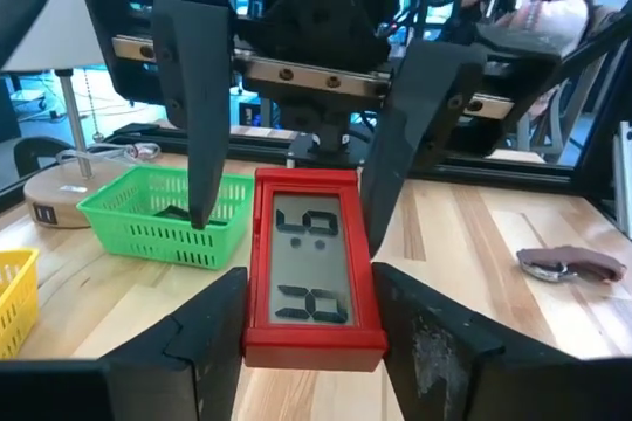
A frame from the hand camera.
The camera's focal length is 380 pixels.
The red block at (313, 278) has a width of 33 mm.
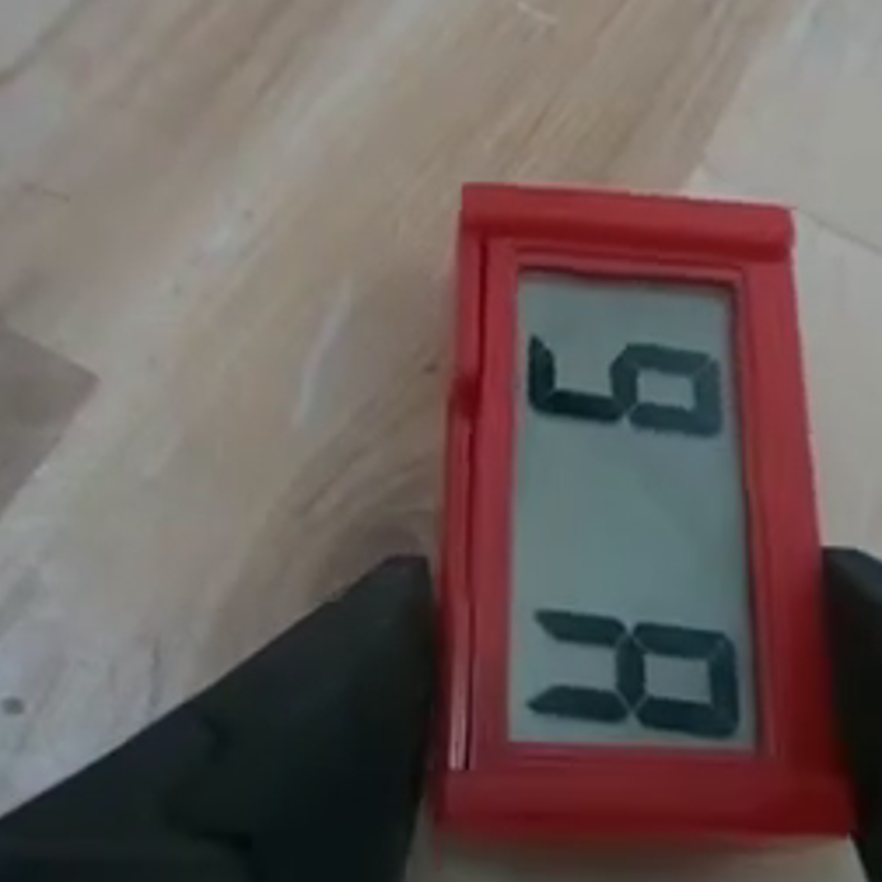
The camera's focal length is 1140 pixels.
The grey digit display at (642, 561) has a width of 21 mm.
